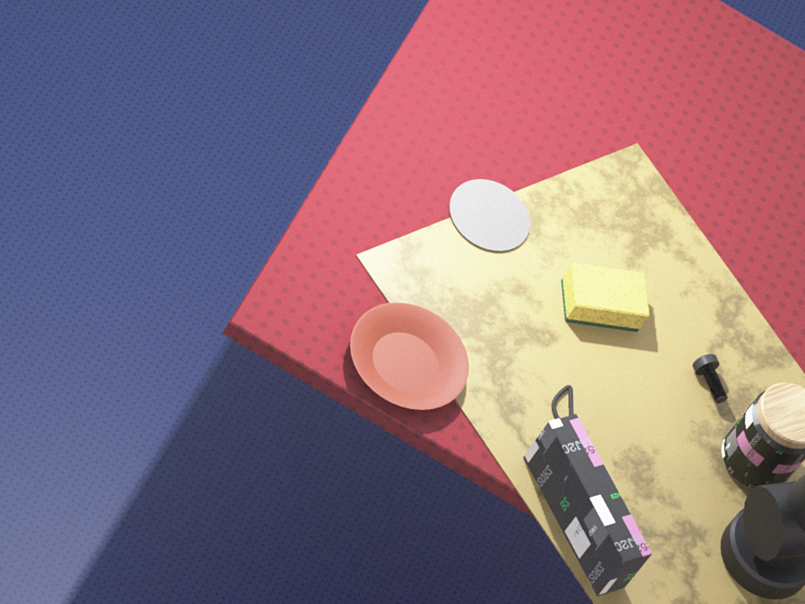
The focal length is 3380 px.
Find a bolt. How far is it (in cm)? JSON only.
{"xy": [711, 376], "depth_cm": 392.8}
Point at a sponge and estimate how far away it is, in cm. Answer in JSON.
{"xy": [604, 297], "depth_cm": 391.6}
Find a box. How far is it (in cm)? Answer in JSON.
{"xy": [586, 505], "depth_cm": 370.8}
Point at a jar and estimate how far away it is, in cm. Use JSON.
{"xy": [768, 437], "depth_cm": 381.0}
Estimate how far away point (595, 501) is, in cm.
369.9
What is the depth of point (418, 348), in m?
3.830
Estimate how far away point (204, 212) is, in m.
4.610
